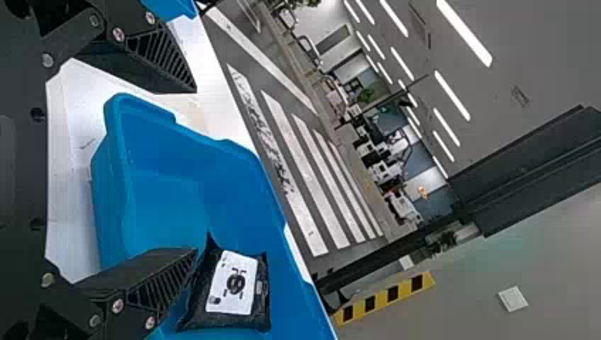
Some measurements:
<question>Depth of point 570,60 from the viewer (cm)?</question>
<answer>269.5 cm</answer>
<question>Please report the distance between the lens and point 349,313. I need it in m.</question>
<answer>2.329 m</answer>
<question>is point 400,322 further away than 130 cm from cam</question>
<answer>yes</answer>
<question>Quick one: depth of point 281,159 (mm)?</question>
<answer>3282 mm</answer>
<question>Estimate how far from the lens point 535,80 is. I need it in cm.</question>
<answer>335.9 cm</answer>
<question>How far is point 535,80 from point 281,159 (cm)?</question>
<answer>292.0 cm</answer>
